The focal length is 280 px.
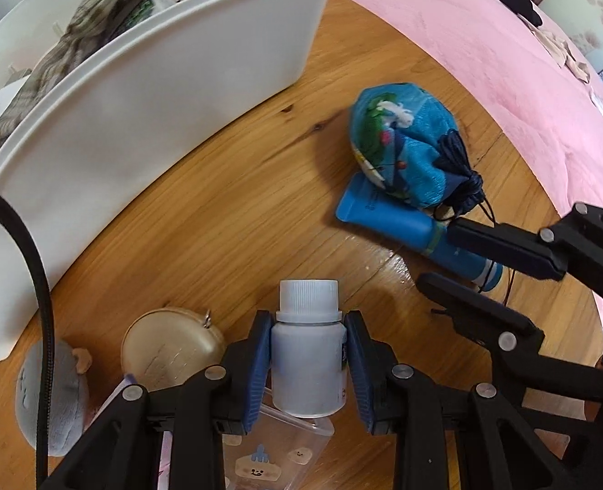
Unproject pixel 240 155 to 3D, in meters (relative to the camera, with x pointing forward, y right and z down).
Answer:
(0.184, -0.043, -0.062)

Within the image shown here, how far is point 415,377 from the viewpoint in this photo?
7.6 cm

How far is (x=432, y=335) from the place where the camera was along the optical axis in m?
0.17

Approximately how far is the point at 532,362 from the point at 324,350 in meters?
0.08

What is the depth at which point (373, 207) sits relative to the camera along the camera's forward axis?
16.2 cm

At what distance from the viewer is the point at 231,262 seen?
170mm

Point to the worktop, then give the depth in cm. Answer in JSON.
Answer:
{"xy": [224, 226], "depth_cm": 17.4}

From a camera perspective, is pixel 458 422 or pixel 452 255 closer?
pixel 458 422

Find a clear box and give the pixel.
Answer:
(270, 467)

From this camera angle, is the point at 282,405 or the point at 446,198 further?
the point at 446,198

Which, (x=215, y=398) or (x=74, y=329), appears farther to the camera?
(x=74, y=329)

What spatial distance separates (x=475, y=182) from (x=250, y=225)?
0.474 feet

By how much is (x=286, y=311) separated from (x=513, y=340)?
0.306 feet

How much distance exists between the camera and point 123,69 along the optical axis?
0.08 m

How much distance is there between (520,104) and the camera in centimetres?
36.6

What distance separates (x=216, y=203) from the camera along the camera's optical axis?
176 millimetres

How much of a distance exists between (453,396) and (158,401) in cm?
9.4

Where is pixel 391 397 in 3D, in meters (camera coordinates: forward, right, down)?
(0.072, 0.027, 0.046)

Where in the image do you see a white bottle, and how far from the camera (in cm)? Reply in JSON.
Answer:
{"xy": [308, 354], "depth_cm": 10.3}

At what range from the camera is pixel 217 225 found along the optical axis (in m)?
0.17
